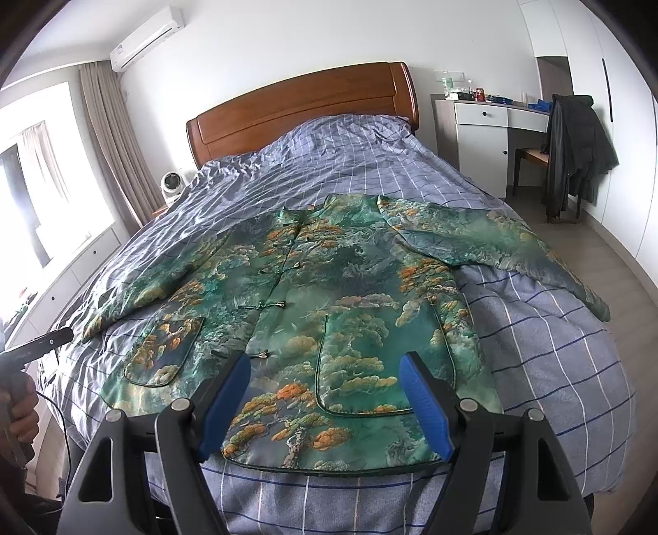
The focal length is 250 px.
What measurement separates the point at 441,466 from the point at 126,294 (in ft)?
2.159

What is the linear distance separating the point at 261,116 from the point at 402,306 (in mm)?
1851

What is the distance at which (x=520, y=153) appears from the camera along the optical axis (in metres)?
1.336

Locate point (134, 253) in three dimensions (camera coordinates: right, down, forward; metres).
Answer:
(-0.728, -0.117, 0.762)

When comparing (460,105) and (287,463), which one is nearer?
(287,463)

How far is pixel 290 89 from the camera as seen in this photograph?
1.406 m

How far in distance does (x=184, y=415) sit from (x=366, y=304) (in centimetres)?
28.1

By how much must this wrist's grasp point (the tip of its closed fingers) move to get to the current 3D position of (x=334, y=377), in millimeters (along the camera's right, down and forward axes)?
(8, 58, 117)

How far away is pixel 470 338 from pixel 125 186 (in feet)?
9.400

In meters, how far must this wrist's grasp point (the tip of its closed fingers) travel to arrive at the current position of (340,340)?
0.159

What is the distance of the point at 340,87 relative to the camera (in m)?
1.370

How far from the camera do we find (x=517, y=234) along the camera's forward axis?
0.343 metres

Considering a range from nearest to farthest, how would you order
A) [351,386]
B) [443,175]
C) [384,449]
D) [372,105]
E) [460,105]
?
1. [384,449]
2. [351,386]
3. [443,175]
4. [460,105]
5. [372,105]

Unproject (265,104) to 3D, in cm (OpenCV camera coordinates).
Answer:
(-43.8, -131.5, 147.7)

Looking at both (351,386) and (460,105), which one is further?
(460,105)

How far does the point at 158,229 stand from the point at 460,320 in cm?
114.7

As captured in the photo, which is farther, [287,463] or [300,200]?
[300,200]

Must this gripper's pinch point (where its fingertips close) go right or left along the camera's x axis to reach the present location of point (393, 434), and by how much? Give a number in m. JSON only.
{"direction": "right", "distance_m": 0.058}

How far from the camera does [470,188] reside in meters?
0.607

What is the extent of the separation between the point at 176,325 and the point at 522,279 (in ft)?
1.867

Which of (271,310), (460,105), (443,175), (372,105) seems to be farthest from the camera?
(372,105)

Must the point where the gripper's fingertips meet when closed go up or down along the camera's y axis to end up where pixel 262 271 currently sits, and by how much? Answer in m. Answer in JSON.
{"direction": "up", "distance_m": 0.060}

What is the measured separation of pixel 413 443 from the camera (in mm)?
171

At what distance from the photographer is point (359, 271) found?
39.1cm

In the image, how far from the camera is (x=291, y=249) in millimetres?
495

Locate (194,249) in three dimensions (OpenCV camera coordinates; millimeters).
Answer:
(-348, -94, 608)

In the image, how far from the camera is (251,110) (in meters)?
1.504
